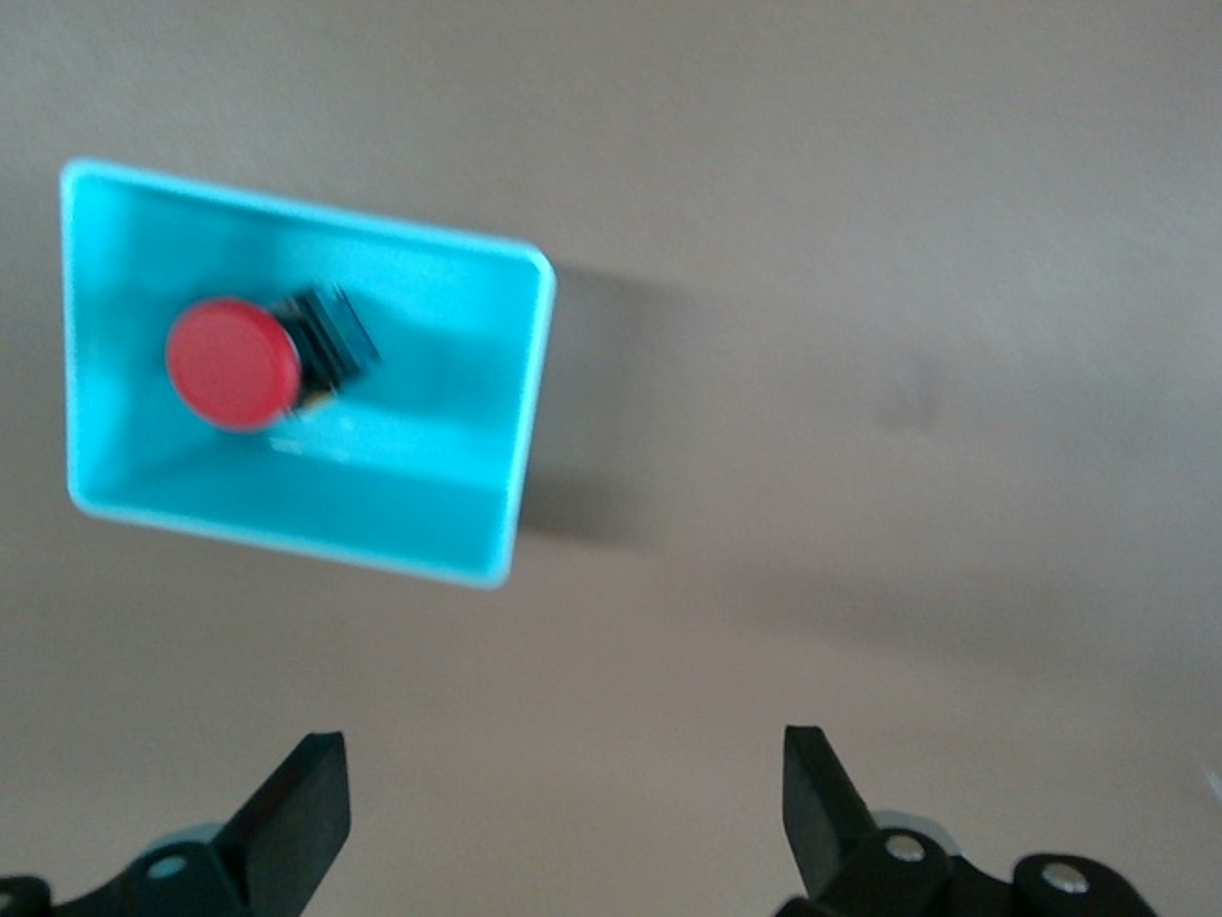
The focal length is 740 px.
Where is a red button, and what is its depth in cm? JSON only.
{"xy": [231, 358], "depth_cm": 21.6}
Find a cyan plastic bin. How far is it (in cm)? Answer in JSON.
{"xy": [396, 476], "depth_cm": 30.6}
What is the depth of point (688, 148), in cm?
27.4
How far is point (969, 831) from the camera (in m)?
0.354
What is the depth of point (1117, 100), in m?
0.266
